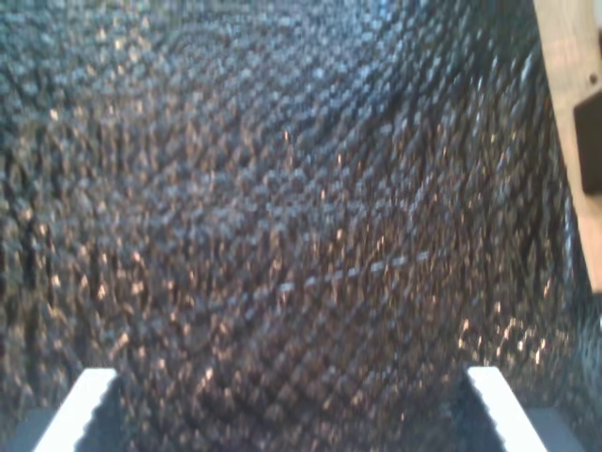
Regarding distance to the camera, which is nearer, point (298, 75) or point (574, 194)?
point (298, 75)

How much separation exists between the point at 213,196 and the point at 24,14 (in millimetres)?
114

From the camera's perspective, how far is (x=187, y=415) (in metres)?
0.22

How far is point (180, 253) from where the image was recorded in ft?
0.79

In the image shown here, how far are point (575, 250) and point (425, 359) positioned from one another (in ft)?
0.34

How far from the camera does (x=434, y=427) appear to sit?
0.802 ft

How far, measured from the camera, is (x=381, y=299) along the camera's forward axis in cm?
25.5

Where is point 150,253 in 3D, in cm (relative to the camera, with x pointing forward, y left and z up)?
(23.7, 6.3, -1.0)

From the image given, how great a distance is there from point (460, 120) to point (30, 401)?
9.16 inches

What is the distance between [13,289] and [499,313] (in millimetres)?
208

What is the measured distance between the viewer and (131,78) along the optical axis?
10.09 inches

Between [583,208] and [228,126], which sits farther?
[583,208]

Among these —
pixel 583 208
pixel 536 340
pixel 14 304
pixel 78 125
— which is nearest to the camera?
pixel 14 304

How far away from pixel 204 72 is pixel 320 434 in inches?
6.55

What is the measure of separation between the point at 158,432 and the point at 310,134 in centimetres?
14.5

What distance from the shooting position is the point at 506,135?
0.991ft

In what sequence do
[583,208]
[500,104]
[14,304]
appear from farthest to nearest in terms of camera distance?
[583,208], [500,104], [14,304]

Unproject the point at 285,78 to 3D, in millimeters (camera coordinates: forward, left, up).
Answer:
(275, 8, 72)

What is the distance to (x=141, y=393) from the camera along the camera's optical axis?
22.2 centimetres

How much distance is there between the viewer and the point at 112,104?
0.25 meters

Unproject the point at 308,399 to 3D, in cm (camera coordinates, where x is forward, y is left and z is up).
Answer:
(23.5, -0.3, -6.9)

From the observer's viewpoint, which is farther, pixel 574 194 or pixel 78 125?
pixel 574 194

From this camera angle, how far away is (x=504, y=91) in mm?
310
